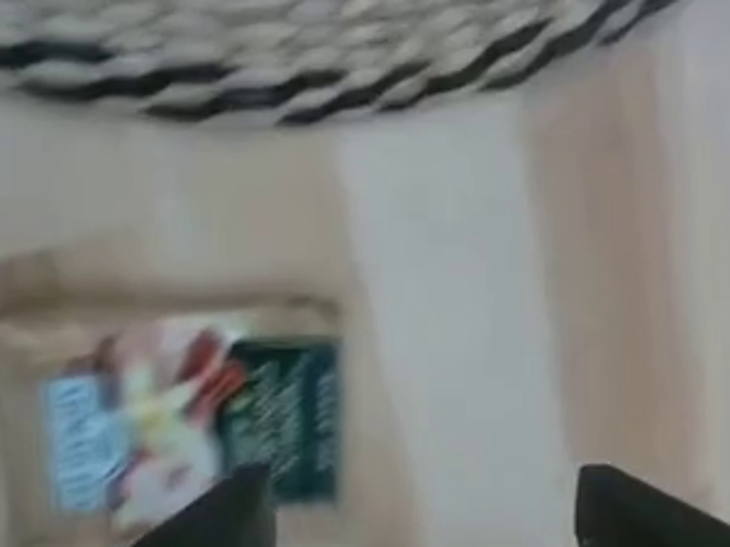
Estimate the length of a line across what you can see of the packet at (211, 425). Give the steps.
Actual size ~ 7.8 cm
Endpoints: (4, 432), (338, 421)
Apparent size = sqrt((338 - 4)**2 + (432 - 421)**2) = 334 px
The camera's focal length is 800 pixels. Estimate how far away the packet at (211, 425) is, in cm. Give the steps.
Distance from the camera = focal length * actual size / apparent size = 800 * 7.8 / 334 = 18.7 cm
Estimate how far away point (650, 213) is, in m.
0.20
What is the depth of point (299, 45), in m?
0.17
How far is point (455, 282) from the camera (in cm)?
19.5
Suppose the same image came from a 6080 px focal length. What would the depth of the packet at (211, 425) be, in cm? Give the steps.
Distance from the camera = focal length * actual size / apparent size = 6080 * 7.8 / 334 = 142.0 cm
